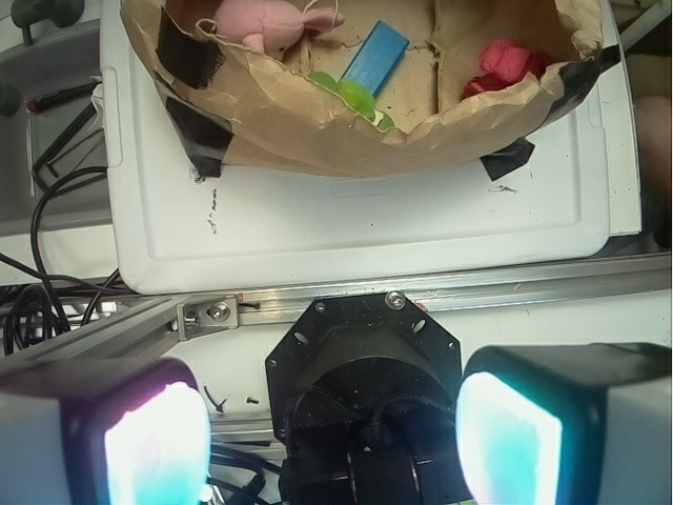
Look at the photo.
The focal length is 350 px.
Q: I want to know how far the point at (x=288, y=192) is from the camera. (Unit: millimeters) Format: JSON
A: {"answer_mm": 291}
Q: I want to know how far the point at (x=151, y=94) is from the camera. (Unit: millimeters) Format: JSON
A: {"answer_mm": 291}
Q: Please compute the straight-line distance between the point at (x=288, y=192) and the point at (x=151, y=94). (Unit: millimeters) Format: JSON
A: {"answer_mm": 148}
